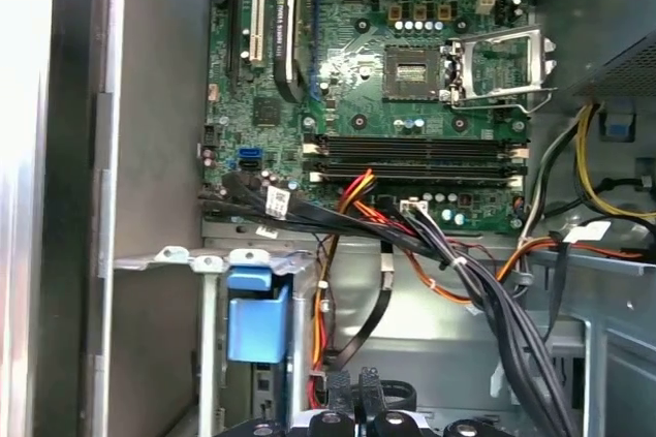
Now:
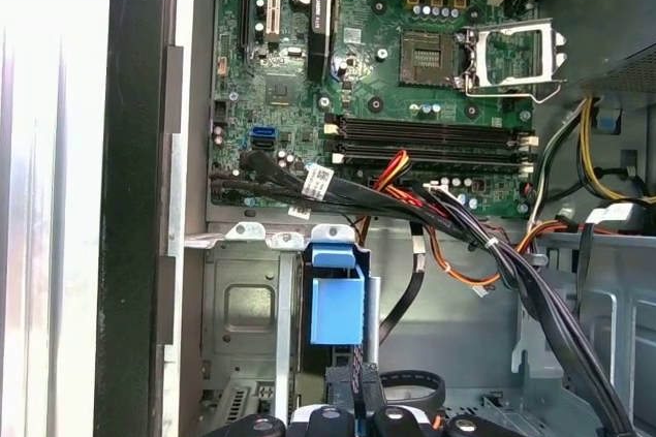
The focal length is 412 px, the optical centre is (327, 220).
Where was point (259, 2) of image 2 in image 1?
[245, 31]
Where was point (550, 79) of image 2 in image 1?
[539, 87]
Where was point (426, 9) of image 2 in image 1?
[408, 24]
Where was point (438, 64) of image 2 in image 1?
[423, 78]
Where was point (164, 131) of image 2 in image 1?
[95, 167]
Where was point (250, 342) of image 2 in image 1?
hidden
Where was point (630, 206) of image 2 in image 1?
[607, 225]
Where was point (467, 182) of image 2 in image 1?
[451, 197]
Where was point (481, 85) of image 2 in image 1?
[468, 97]
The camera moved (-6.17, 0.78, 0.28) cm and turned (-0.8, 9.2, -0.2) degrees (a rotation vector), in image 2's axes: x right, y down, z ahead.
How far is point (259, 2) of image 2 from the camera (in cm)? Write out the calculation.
In image 1: (245, 31)
Lens distortion: small
Without the rotation = (245, 31) rotated by (0.8, -9.2, 0.2) degrees = (173, 14)
Shift in x = 173 - 259 = -86 px
Pixels from centre = 173 - 327 = -154 px
Depth = (focal length * move right - pixels from centre * move ahead) / shift = (412 * (-6.17) - (-154) * 0.28) / (-86) = (-2542.04 - (-43.12)) / (-86) = -2498.92 / (-86) = 29.1 cm
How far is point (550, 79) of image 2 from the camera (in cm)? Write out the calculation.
In image 1: (539, 87)
Lens distortion: small
Without the rotation = (539, 87) rotated by (0.8, -9.2, 0.2) degrees = (462, 90)
Shift in x = 462 - 550 = -88 px
Pixels from centre = 462 - 327 = 135 px
Depth = (focal length * move right - pixels from centre * move ahead) / shift = (412 * (-6.17) - 135 * 0.28) / (-88) = (-2542.04 - 37.8) / (-88) = -2579.84 / (-88) = 29.3 cm
